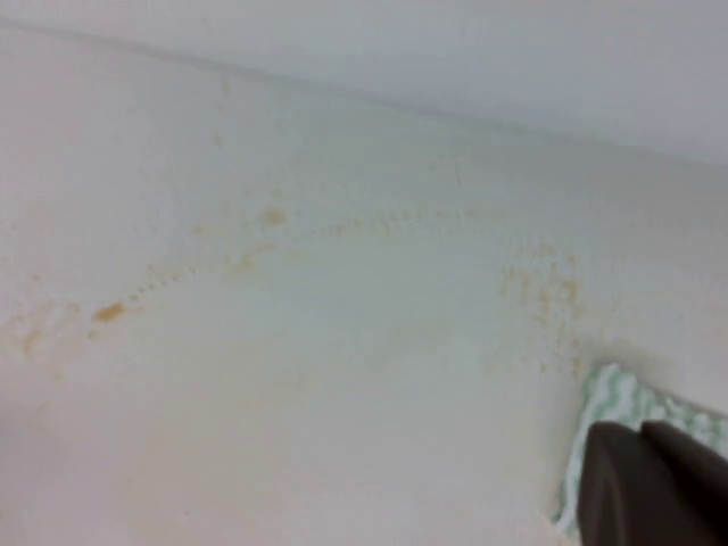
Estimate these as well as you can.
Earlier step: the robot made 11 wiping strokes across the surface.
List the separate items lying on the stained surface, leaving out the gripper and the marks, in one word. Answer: Cloth
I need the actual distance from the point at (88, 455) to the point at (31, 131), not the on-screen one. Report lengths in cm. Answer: 31
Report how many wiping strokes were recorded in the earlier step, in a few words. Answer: 11 wiping strokes
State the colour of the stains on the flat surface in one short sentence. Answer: The stains are orange-brown.
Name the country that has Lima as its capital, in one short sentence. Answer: Lima is the capital of Peru.
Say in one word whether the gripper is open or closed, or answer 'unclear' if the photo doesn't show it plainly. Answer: Unclear
